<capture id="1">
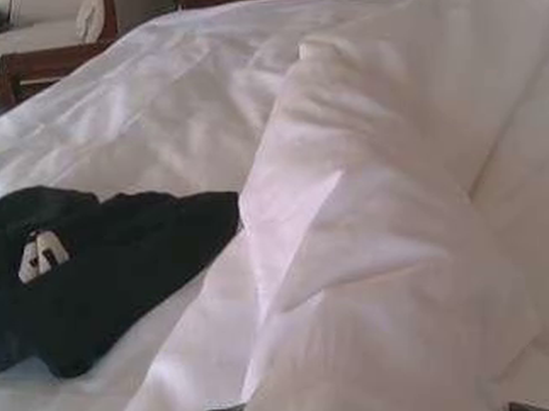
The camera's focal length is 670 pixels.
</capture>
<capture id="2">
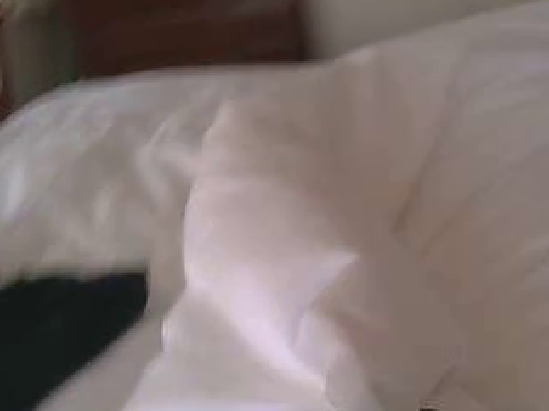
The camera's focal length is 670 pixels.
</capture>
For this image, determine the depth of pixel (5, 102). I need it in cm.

roughly 327.0 centimetres

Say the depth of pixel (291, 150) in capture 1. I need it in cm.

roughly 38.4 centimetres

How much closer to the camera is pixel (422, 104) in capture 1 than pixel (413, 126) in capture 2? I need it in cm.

10.3 centimetres

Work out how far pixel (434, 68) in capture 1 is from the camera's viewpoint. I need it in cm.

roughly 52.8 centimetres

